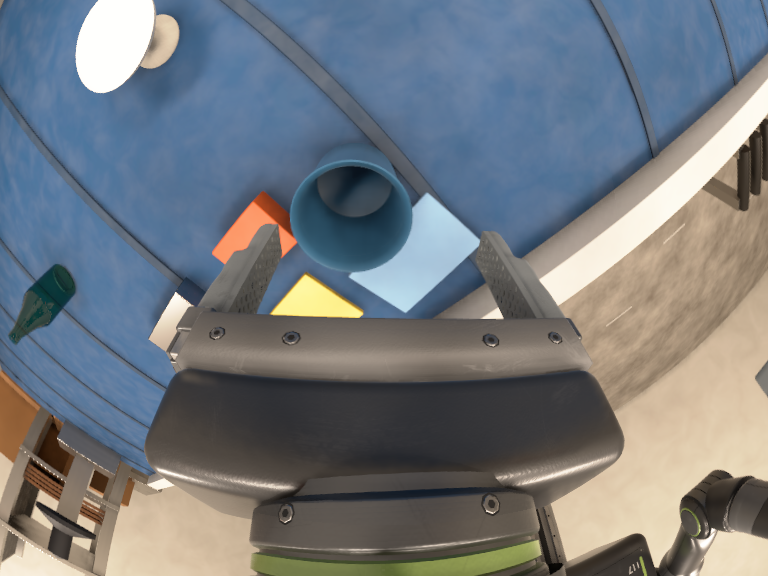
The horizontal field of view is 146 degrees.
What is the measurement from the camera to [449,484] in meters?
0.04

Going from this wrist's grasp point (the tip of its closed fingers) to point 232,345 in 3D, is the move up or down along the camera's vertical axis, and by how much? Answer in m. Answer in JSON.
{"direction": "down", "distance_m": 0.040}

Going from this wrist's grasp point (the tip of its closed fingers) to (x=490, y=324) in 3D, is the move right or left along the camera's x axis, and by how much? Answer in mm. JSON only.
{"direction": "right", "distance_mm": 31}

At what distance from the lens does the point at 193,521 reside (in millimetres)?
2585

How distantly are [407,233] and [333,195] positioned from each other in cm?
11.5

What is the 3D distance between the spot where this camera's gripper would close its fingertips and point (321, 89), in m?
0.17

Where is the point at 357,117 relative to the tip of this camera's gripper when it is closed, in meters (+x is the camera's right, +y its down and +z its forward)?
(-0.022, -0.129, 0.082)

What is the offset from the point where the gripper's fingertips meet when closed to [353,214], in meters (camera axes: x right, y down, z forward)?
(-0.030, -0.050, 0.141)

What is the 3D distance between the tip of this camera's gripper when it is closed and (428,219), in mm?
159

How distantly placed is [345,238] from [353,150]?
0.254ft

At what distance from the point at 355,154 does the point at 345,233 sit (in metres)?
0.08

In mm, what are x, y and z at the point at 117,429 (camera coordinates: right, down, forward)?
(-868, 461, 634)

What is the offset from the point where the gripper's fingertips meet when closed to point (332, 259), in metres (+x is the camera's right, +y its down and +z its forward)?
(-0.038, 0.004, 0.066)

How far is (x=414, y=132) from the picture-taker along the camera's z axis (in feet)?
0.85

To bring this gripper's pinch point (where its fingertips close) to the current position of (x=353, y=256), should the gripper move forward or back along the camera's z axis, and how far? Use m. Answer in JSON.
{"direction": "forward", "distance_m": 0.077}

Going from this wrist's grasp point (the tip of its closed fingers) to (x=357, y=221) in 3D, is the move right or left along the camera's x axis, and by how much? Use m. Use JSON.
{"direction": "left", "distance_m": 0.025}

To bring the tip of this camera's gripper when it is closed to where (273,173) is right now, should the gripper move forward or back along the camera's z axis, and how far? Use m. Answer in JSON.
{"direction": "forward", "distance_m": 0.111}

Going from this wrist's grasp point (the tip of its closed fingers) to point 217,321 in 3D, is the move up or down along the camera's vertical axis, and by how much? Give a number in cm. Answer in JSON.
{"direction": "down", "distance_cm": 3.5}

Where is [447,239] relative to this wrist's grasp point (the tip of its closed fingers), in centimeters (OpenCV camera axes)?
(7.1, -2.7, 15.9)

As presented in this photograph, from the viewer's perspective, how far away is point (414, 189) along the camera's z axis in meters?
0.29
